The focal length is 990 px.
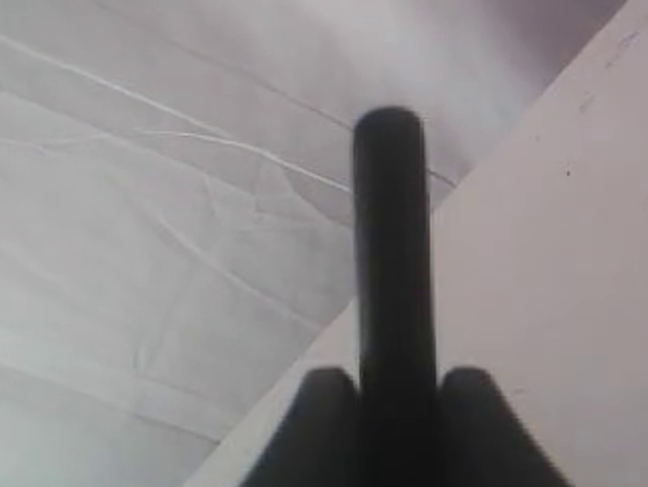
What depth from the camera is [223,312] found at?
0.814 m

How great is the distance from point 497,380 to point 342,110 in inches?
10.56

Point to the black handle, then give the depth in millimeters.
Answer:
(392, 243), 115 millimeters

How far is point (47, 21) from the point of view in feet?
2.024

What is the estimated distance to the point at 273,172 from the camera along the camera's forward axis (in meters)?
0.681

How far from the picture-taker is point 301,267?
29.70 inches

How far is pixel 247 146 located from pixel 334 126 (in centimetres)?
6.5

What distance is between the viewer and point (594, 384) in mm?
340

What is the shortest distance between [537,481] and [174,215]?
65.6 cm

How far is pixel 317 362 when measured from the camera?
0.636m

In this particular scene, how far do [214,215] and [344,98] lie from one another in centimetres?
15.7

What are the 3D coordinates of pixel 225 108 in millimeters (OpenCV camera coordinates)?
(-64, -88, 645)

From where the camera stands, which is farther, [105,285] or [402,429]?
[105,285]

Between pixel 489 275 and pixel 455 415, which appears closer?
pixel 455 415

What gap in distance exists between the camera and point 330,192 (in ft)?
2.253

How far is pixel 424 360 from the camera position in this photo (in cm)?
11.2

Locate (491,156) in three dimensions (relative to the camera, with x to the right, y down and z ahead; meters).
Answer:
(0.086, -0.045, 0.506)

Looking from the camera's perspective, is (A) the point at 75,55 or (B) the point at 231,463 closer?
(A) the point at 75,55
